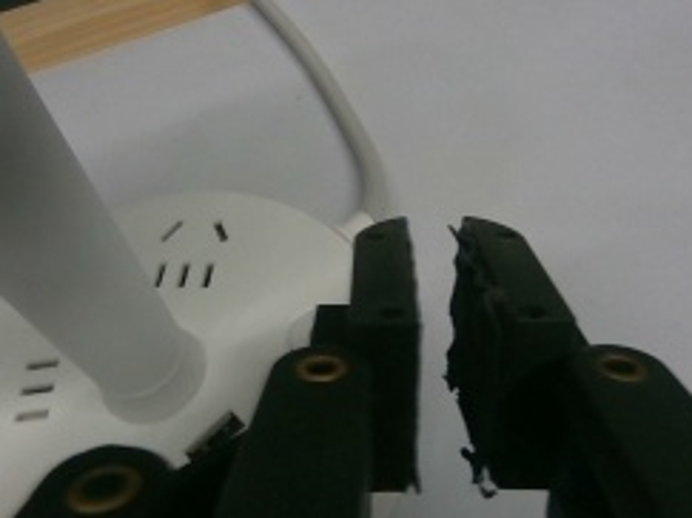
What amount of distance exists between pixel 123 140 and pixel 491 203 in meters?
0.141

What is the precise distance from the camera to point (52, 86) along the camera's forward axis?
266mm

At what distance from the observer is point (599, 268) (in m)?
0.185

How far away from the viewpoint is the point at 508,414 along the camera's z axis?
74mm

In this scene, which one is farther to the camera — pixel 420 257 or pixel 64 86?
pixel 64 86

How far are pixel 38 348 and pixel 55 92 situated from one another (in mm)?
151

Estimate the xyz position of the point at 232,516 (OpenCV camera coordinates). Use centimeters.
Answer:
(-1.0, 2.2, 5.3)

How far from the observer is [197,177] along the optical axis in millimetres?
225

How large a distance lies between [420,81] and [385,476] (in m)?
0.190

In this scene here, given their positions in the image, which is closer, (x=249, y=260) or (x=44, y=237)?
(x=44, y=237)

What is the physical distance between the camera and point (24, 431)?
0.462ft

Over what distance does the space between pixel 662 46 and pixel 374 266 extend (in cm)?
21.0

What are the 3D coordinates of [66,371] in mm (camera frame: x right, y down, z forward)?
(-66, 26, 149)

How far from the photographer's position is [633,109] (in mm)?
222

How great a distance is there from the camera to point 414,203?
207 mm

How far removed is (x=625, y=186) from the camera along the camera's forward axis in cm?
20.2

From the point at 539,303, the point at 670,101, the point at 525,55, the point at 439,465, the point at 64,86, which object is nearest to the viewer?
the point at 539,303

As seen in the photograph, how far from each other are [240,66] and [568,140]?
136 mm

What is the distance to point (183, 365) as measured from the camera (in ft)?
0.455

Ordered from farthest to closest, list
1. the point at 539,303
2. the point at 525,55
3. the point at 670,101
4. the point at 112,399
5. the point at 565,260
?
the point at 525,55
the point at 670,101
the point at 565,260
the point at 112,399
the point at 539,303

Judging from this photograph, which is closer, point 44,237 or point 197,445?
point 44,237

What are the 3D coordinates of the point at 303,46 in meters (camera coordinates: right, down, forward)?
(-0.017, -0.088, 0.256)

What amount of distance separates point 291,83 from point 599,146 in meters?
0.121
